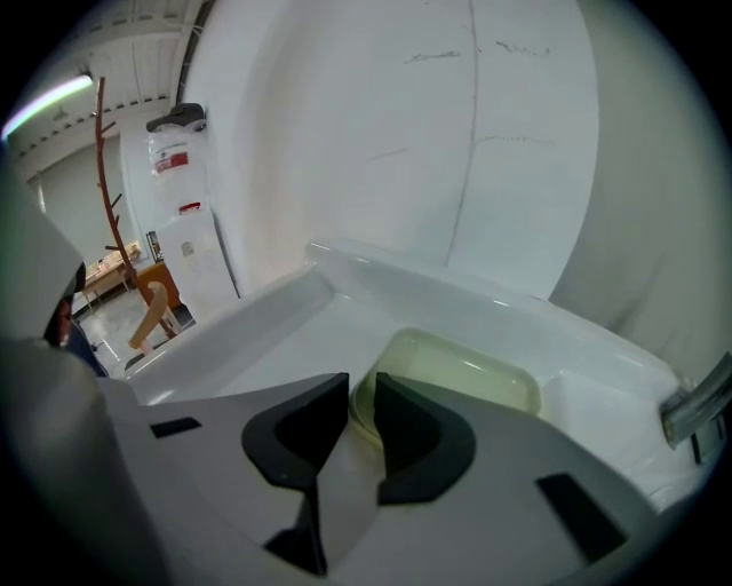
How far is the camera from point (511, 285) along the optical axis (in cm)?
12.0

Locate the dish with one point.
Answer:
(470, 372)

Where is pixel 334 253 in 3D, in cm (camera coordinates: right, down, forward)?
(-3.5, -4.0, 18.6)

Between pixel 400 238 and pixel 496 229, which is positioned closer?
pixel 496 229

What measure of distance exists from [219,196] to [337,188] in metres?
0.638

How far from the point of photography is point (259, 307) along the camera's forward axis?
0.148m

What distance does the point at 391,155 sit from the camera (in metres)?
0.133

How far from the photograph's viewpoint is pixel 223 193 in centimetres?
43.6

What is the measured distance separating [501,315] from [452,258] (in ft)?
0.210

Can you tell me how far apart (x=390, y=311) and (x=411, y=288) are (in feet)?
0.101

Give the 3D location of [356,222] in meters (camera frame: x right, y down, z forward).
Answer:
(-0.012, -0.077, 0.190)

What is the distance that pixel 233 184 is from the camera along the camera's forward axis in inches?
14.18

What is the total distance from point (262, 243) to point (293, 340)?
0.331 metres

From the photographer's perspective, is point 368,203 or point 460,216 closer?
point 460,216

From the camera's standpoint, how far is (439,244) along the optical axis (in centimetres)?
14.6

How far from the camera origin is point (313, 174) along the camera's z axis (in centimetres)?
19.4

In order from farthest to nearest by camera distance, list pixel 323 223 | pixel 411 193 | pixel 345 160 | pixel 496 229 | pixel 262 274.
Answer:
pixel 262 274, pixel 323 223, pixel 345 160, pixel 411 193, pixel 496 229

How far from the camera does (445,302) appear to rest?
138mm
